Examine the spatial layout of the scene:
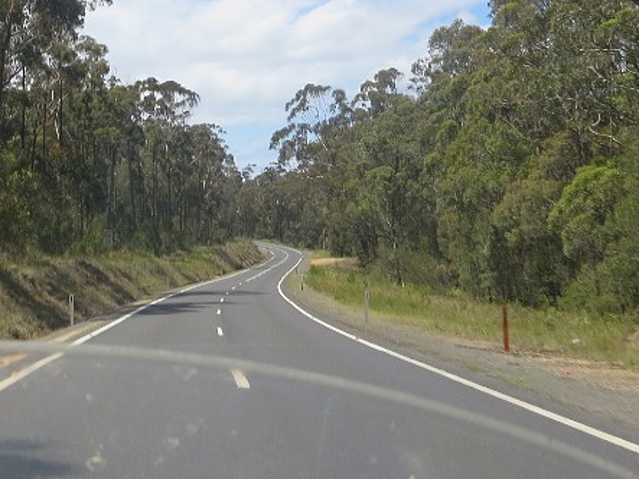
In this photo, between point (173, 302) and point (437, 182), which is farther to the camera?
point (437, 182)

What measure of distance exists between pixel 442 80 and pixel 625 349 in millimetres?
48164

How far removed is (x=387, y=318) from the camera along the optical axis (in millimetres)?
33410

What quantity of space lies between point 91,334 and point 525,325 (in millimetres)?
12907

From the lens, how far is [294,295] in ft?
157

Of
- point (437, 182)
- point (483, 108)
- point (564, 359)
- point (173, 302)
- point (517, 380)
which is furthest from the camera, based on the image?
point (437, 182)

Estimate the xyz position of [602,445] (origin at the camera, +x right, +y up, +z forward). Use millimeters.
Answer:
(2560, -1841, 9634)

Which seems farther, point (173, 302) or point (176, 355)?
point (173, 302)

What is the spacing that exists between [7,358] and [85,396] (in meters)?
2.61

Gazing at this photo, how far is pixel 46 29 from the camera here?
139ft

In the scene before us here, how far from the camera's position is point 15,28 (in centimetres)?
4261

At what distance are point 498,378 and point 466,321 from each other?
55.3 ft

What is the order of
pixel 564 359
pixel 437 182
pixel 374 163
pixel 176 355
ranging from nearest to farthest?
1. pixel 176 355
2. pixel 564 359
3. pixel 437 182
4. pixel 374 163

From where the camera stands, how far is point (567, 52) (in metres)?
40.4

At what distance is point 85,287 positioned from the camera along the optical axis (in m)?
43.6

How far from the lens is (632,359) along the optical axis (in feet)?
64.4

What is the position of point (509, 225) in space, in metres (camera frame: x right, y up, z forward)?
(8.22, 0.68, 44.53)

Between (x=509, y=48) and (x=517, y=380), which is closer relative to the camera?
(x=517, y=380)

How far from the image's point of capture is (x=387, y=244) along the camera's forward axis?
245 feet

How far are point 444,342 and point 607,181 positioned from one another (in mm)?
15256

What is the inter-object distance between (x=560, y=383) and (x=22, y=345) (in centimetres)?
1085

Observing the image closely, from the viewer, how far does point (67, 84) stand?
58511 millimetres

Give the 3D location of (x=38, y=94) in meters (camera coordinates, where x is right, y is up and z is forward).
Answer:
(-17.20, 8.85, 60.09)
